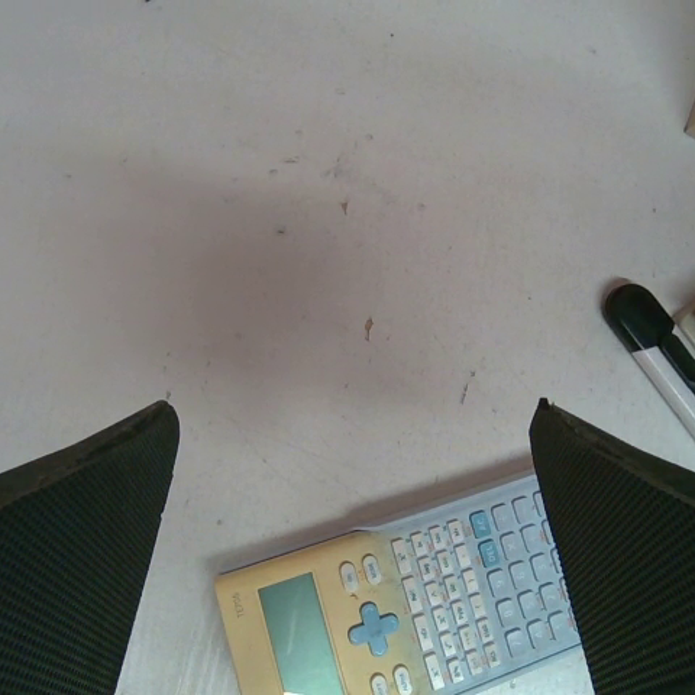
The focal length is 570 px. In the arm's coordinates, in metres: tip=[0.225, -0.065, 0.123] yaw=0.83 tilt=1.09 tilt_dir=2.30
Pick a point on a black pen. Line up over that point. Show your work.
Black pen: pixel (665, 362)
Where the gripper would land: (309, 437)
Offset right in the image ≈ 0.178 m
Offset up in the image ≈ 0.037 m
Image right, in the arm's axes = (cos(yaw), sin(yaw)) = (cos(0.83), sin(0.83)) = (0.675, 0.738)
Image up, in the arm's axes = (-sin(yaw), cos(yaw)) = (-0.738, 0.675)
Move = offset right × image right + offset up × image up = 0.178 × (0.675, 0.738) + 0.037 × (-0.738, 0.675) = (0.093, 0.156) m
Target = tip + move = (0.225, -0.065) + (0.093, 0.156) = (0.318, 0.091) m
Length of the move = √(0.093² + 0.156²) = 0.182 m
Already lined up (within 0.02 m)? 0.182 ≥ 0.02, so no
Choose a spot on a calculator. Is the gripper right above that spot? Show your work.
Calculator: pixel (404, 594)
Where the gripper would land: (309, 437)
Offset right in the image ≈ 0.040 m
Offset up in the image ≈ -0.066 m
Image right, in the arm's axes = (cos(yaw), sin(yaw)) = (cos(0.83), sin(0.83)) = (0.675, 0.738)
Image up, in the arm's axes = (-sin(yaw), cos(yaw)) = (-0.738, 0.675)
Move = offset right × image right + offset up × image up = 0.040 × (0.675, 0.738) + (-0.066) × (-0.738, 0.675) = (0.076, -0.015) m
Target = tip + move = (0.225, -0.065) + (0.076, -0.015) = (0.301, -0.080) m
Length of the move = √(0.076² + (-0.015)²) = 0.077 m
Lined up (within 0.02 m)? 0.077 ≥ 0.02, so no
